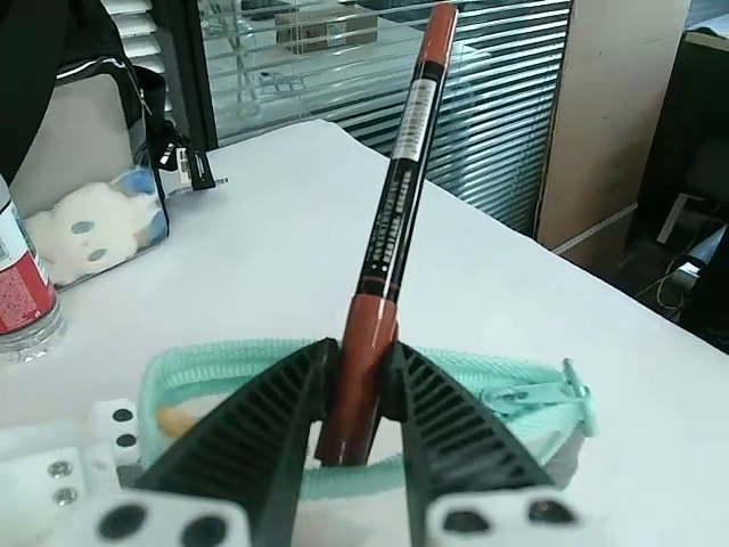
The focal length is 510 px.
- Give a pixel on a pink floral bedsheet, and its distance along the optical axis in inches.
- No pink floral bedsheet in view, so I can't say.
